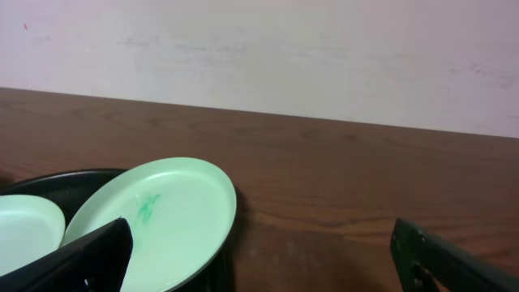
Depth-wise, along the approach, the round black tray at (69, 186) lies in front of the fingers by nine inches.
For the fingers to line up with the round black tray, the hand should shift ten inches left.
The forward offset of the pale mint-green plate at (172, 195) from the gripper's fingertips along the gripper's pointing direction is eight inches.
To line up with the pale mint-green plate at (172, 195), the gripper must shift left.
